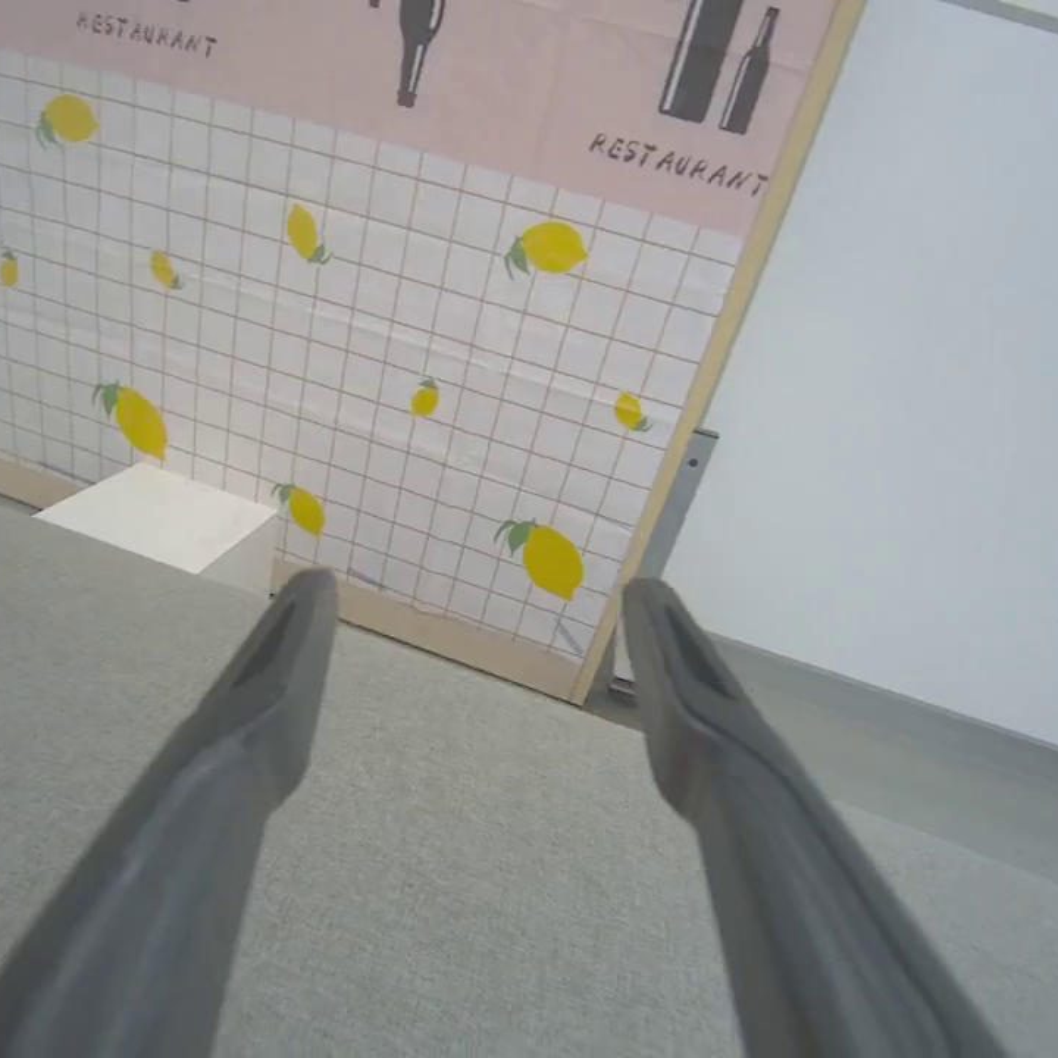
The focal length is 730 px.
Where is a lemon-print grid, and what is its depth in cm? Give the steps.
Position in the image: (279, 357)
Edges: (169, 468), (264, 112)
Size in the image = sqrt((264 - 169)**2 + (468 - 112)**2) = 368 px
True size ~ 47.4 cm
Distance = focal length * true size / size in the image = 730 * 47.4 / 368 = 94.0 cm
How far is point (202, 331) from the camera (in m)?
0.916
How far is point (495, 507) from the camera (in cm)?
90.8
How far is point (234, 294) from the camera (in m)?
0.884
